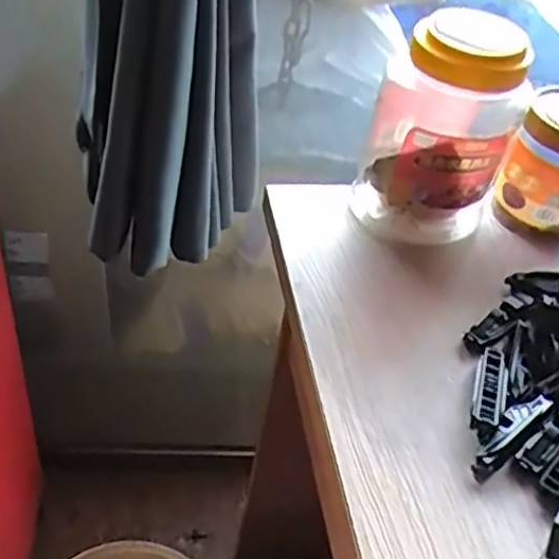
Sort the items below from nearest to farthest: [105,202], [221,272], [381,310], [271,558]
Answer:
[381,310]
[105,202]
[271,558]
[221,272]

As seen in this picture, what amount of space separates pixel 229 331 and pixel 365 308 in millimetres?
893

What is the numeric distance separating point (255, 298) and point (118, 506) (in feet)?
1.547

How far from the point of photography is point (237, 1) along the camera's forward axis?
1.978 feet

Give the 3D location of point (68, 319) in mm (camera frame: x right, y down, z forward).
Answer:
(-385, 72, 1243)

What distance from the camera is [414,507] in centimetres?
40.7

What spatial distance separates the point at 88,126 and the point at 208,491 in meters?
0.766

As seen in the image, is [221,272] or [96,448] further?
[221,272]

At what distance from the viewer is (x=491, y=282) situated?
55.8cm

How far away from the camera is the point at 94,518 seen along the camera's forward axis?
46.63 inches

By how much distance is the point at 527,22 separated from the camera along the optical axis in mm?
746

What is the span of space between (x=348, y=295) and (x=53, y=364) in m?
0.894

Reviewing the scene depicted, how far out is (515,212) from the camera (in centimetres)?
61.1

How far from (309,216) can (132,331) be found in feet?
2.621

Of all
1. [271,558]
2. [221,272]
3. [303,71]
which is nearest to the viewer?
[271,558]

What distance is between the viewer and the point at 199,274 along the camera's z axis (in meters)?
1.317

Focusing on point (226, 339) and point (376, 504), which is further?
point (226, 339)

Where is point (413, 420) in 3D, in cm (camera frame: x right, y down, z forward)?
(8.8, 9.3, 45.6)

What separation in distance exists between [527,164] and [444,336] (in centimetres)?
17.9

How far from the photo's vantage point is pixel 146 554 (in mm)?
871

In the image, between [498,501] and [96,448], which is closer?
[498,501]

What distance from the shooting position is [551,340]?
50.9 cm

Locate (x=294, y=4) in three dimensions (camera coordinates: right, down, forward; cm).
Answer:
(2.2, -39.2, 98.7)
